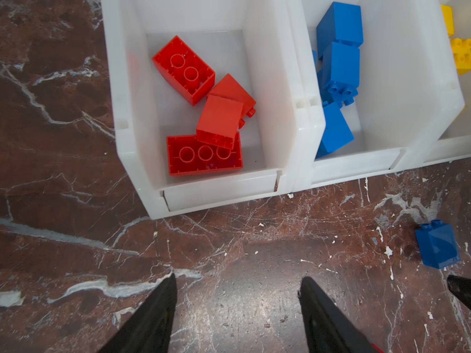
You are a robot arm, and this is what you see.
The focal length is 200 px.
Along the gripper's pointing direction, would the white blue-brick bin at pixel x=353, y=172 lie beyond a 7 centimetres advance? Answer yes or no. yes
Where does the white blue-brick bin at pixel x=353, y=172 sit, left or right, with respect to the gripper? right
